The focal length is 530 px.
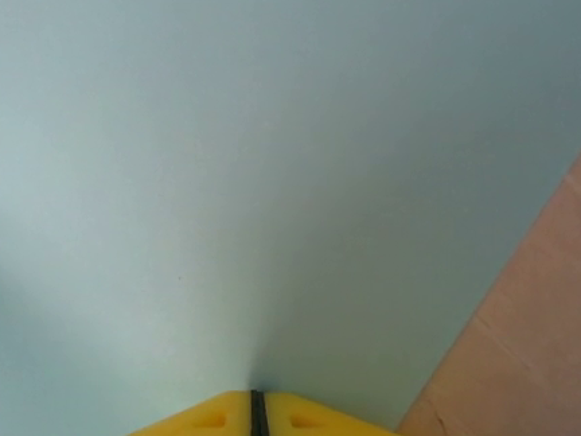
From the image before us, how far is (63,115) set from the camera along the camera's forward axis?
8.9 centimetres

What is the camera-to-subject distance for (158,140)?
3.23 inches

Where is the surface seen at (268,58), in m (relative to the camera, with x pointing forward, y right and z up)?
(0.070, -0.003, 0.021)

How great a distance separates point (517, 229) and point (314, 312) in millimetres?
31

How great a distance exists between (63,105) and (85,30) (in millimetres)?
14

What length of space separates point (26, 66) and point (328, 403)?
7.7cm

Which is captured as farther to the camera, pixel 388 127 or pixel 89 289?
pixel 89 289

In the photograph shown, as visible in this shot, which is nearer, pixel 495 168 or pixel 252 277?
pixel 495 168

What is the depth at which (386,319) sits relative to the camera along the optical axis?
0.08m

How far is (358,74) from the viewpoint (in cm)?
6.6

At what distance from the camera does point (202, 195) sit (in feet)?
0.27

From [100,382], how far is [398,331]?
6.8 centimetres

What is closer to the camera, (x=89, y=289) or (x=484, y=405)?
(x=484, y=405)

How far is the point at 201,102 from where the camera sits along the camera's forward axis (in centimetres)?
7.7

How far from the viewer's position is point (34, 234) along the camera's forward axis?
4.05 inches

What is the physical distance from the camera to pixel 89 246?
0.319ft

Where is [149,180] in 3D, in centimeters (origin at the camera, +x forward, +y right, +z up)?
(8.6, -2.3, 0.6)
